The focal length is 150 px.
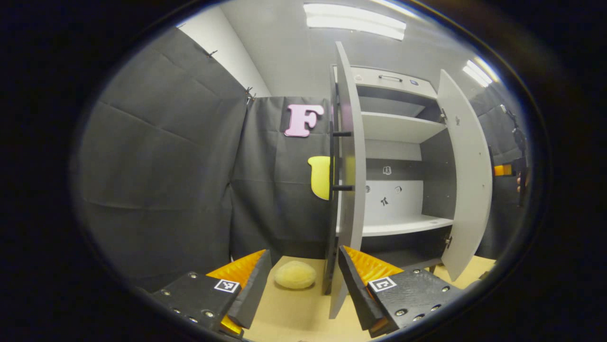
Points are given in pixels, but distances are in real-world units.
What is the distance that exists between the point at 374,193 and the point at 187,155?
996 millimetres

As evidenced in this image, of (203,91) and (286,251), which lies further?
(286,251)

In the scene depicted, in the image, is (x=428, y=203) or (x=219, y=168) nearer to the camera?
(x=428, y=203)

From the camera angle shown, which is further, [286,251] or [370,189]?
[286,251]

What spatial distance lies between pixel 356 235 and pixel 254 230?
2.944ft

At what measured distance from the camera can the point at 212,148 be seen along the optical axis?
2.640 ft

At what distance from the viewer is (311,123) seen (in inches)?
42.65

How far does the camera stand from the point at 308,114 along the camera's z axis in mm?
1111

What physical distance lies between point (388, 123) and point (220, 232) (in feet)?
3.685

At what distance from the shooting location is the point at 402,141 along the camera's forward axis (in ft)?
2.304

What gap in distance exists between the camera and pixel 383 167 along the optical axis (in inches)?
28.29

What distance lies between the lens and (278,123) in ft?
3.589

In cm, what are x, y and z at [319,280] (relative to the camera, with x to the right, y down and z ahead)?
(8.1, 58.0, 54.9)

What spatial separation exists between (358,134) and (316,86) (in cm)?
296.2

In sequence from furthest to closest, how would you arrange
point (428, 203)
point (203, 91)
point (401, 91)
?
point (203, 91), point (428, 203), point (401, 91)

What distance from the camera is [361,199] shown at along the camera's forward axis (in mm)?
189

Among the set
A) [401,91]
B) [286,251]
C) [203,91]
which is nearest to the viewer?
[401,91]

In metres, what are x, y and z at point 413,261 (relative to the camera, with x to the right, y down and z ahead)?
(0.507, 0.455, 0.439)

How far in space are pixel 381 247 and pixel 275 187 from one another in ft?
2.498

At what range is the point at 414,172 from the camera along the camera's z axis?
0.679 metres

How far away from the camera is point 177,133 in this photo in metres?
0.537

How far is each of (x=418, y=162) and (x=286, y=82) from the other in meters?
2.784

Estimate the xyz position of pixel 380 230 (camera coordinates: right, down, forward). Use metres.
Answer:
(0.278, 0.231, 0.459)
